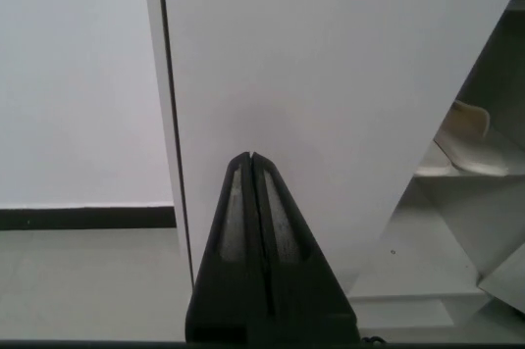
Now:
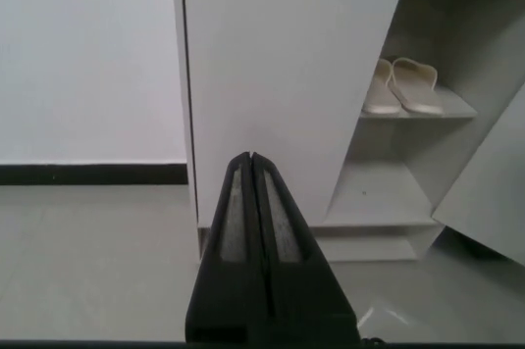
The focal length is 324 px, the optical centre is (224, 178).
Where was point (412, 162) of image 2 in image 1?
[450, 212]
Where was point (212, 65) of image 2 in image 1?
[203, 136]
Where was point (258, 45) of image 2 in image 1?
[270, 110]
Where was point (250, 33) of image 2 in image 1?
[258, 95]
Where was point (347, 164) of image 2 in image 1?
hidden
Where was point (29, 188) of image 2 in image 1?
[1, 234]
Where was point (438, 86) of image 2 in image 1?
[489, 132]
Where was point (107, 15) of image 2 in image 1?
[78, 43]
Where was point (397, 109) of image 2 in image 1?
[448, 169]
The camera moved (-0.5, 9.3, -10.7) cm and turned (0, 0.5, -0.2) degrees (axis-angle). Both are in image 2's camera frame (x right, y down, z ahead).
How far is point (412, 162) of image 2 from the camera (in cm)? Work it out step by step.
Match in image 1: (450, 212)
Lens distortion: small
With the camera's turn undone = (450, 212) rotated by (0, -0.5, 0.2) degrees = (446, 213)
Parallax in y = 213 - 162 = 51 px
Pixels from centre = 213 - 178 = 35 px
Depth = (focal length * move down - pixels from centre * move ahead) / parallax = (324 * 9.3 - 35 * (-10.7)) / 51 = (3013.2 - (-374.5)) / 51 = 3387.7 / 51 = 66.4 cm
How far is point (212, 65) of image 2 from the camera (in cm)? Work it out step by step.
Match in image 1: (203, 136)
Lens distortion: small
With the camera's turn undone = (203, 136) rotated by (0, -0.5, 0.2) degrees = (200, 136)
Parallax in y = 136 - 65 = 71 px
Pixels from centre = 136 - 178 = -42 px
Depth = (focal length * move down - pixels from centre * move ahead) / parallax = (324 * 9.3 - (-42) * (-10.7)) / 71 = (3013.2 - 449.4) / 71 = 2563.8 / 71 = 36.1 cm
